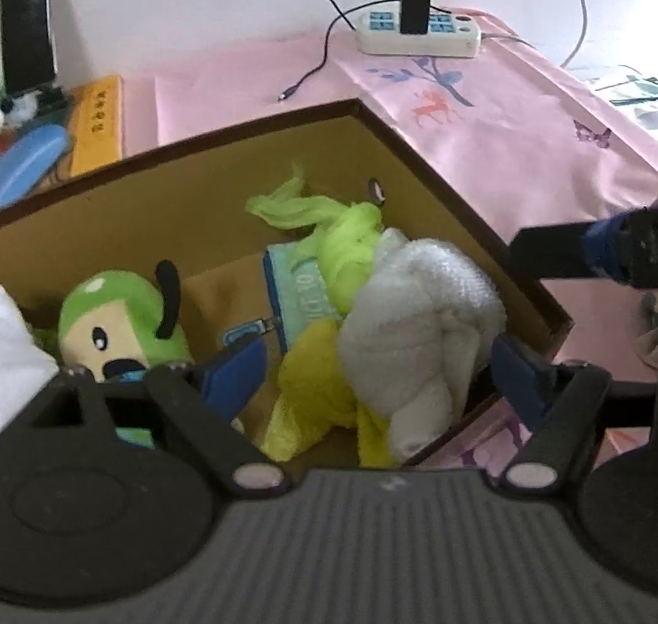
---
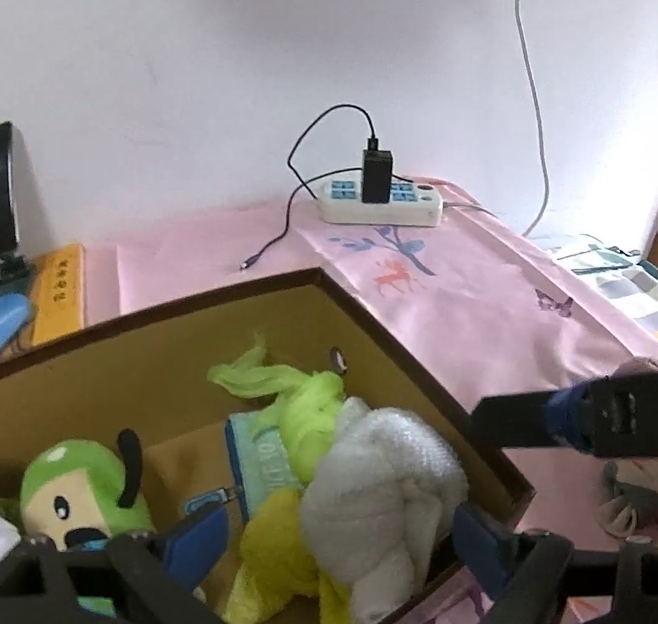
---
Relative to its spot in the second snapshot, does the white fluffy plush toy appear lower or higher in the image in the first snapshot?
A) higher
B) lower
A
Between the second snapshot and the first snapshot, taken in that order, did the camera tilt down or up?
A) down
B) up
A
